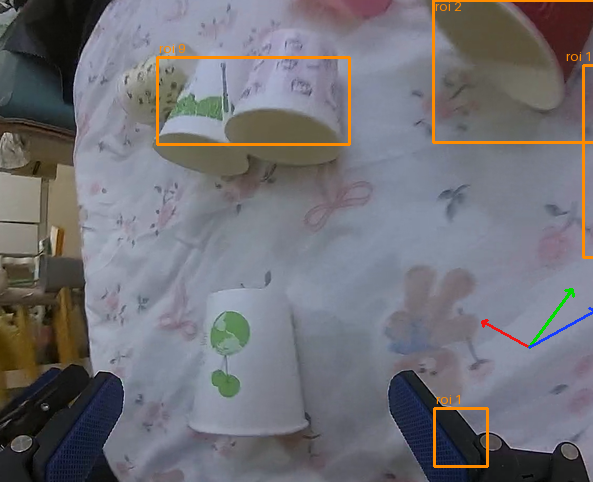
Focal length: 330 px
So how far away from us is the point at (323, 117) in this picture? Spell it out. one hundred fifty-eight millimetres
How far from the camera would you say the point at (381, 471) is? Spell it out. one hundred forty-eight millimetres
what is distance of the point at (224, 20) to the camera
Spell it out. two hundred eighty-seven millimetres
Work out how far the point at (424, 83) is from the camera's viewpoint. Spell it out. one hundred seventy-seven millimetres
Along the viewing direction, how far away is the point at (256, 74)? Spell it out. one hundred sixty-seven millimetres
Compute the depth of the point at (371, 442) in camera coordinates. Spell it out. one hundred fifty-nine millimetres
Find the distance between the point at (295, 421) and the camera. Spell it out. one hundred fifty-five millimetres
